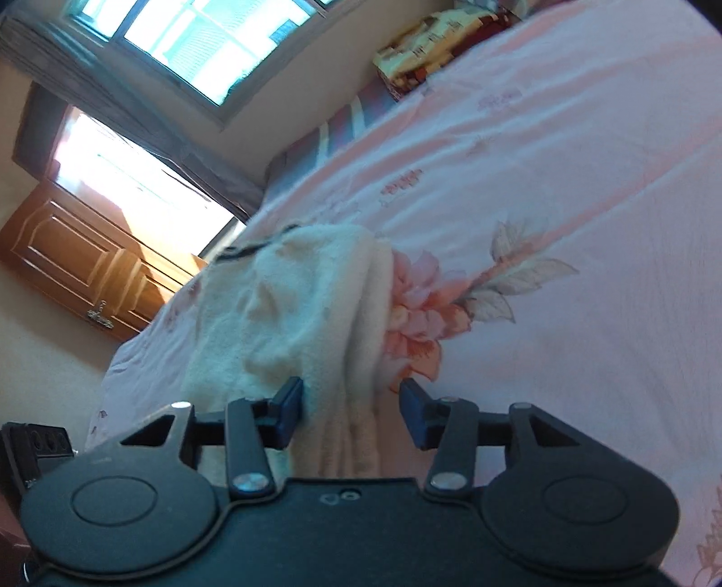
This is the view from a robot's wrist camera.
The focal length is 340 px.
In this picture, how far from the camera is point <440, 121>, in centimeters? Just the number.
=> 30.1
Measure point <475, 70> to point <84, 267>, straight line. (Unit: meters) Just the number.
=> 2.379
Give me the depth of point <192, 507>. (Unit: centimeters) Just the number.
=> 4.7
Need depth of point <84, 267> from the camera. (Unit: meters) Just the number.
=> 1.692
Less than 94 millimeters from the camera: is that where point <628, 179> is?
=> nope
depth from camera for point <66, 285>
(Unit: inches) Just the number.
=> 61.2
